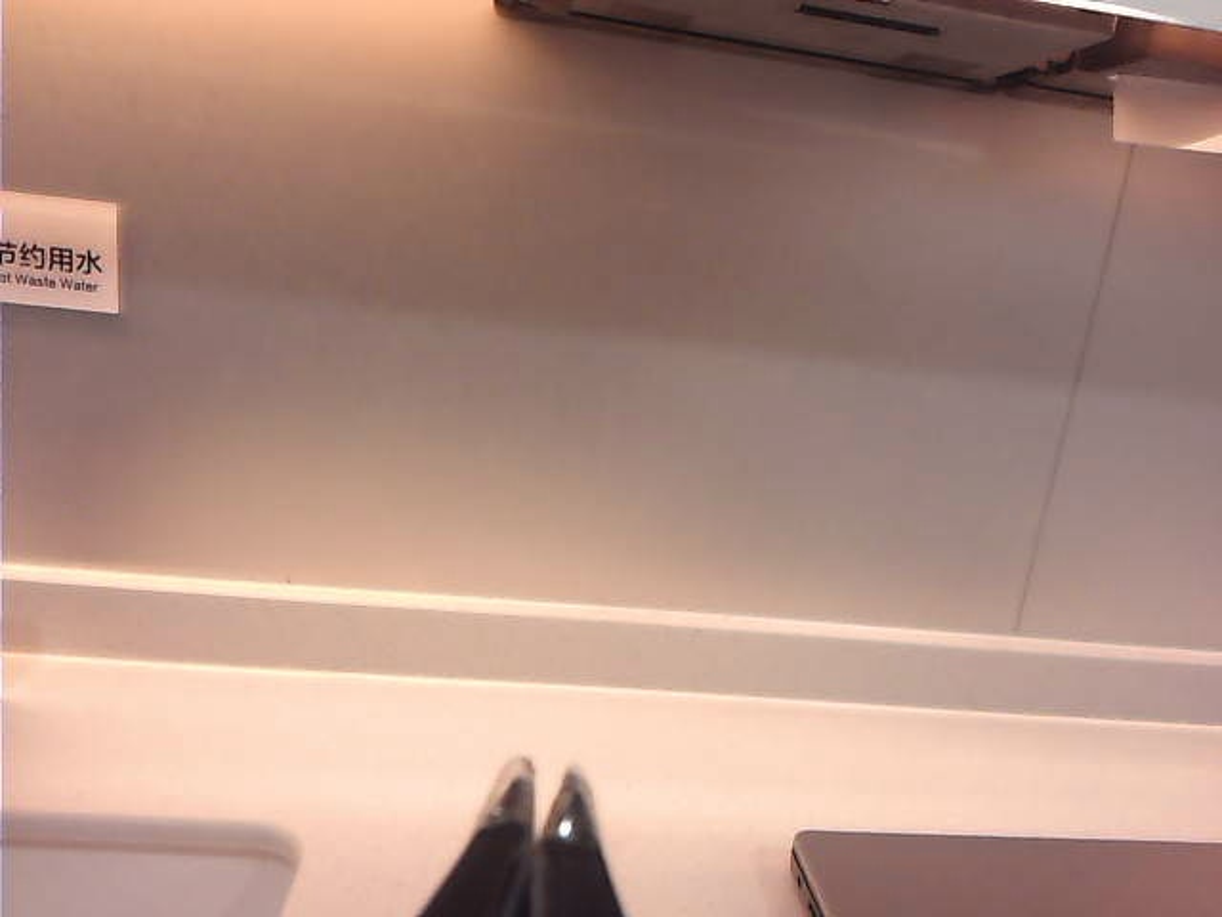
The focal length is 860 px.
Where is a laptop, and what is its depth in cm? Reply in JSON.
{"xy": [1011, 874], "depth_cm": 40.5}
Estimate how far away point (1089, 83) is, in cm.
48.8
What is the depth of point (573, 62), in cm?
48.9
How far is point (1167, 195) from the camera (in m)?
0.55
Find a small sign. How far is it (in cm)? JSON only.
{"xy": [60, 251], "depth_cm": 48.6}
